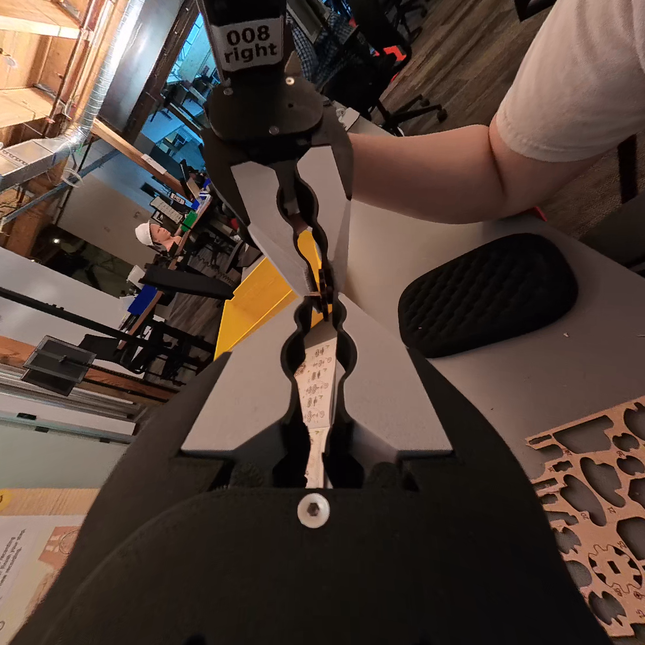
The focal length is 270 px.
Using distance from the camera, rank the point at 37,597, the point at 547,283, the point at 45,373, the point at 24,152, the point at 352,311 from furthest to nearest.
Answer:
the point at 24,152
the point at 45,373
the point at 37,597
the point at 547,283
the point at 352,311

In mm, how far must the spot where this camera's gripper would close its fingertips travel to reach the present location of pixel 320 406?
310

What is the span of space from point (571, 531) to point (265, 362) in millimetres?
262

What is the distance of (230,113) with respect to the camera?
167mm

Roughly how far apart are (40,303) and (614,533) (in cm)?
222.6

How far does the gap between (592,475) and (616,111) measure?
0.883ft

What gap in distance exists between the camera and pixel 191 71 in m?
4.971

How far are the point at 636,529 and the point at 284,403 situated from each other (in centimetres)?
26.2

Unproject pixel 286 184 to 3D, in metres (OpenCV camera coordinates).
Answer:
(-0.026, -0.098, 0.192)

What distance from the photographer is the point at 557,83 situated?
0.695 ft

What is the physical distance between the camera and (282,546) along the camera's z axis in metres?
0.046

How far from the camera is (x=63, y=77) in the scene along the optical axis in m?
4.070

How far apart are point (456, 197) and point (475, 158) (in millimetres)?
42

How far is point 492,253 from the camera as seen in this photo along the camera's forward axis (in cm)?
32.0

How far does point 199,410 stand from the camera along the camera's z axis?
0.074 metres

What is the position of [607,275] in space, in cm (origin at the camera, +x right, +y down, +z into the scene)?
(26.3, -4.3, 25.0)

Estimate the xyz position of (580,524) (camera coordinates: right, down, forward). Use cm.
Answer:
(18.2, 14.2, 19.1)

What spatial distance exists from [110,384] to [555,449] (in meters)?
2.740

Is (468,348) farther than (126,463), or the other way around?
(468,348)

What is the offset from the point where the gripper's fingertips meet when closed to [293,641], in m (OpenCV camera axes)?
(-0.003, 0.058, -0.116)

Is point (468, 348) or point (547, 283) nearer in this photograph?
point (547, 283)

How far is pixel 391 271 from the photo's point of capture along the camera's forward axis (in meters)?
0.463

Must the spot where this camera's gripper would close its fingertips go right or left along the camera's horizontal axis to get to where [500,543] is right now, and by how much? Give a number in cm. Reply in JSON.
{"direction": "right", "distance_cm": 3.3}

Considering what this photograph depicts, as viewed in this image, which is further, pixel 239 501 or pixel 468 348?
pixel 468 348

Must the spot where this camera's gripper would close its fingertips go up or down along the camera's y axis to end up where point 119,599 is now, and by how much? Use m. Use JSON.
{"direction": "down", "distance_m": 0.056}

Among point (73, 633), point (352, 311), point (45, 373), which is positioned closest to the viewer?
point (73, 633)

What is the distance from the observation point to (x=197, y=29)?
457.3 cm
